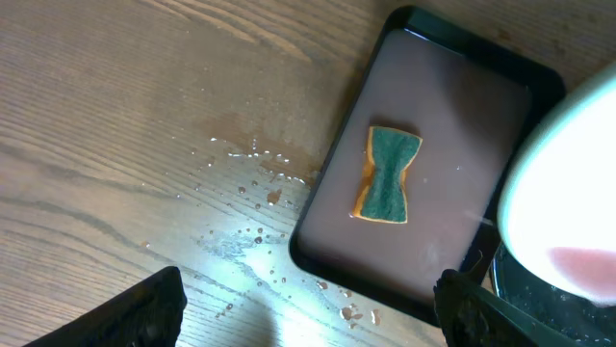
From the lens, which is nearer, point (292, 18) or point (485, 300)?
point (485, 300)

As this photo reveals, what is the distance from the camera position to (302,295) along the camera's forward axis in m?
0.338

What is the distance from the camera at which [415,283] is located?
335 millimetres

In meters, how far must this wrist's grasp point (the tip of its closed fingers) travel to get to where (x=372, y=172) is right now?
0.227

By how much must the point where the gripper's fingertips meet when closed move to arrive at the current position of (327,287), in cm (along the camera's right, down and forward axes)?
(2.0, 9.0, 24.3)

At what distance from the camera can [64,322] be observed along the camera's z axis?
33.6 centimetres

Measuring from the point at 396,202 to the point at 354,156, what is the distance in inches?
2.53

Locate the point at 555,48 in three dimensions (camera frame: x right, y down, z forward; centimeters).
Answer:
(26.4, -13.4, 33.3)

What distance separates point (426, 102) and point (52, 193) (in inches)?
16.18

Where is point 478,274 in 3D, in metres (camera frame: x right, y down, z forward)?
(0.173, 0.103, 0.319)

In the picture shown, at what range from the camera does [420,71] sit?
0.328m

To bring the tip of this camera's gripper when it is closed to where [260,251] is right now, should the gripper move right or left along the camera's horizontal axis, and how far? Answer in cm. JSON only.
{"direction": "left", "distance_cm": 5.3}

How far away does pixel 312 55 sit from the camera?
33.0cm

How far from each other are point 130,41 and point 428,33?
12.34 inches

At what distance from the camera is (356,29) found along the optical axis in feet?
1.082

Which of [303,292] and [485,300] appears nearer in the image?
[485,300]

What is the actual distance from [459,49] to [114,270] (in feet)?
1.432

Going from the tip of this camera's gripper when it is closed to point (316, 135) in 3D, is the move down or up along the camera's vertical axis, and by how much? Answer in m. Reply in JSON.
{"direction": "up", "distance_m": 0.074}

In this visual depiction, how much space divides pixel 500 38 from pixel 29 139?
516 mm

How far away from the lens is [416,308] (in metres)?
0.333

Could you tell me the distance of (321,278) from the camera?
329mm

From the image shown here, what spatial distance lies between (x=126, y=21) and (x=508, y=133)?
0.422 m

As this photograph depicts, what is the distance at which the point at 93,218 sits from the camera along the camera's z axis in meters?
0.333

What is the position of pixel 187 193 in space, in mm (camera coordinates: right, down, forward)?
(-132, 21, 333)
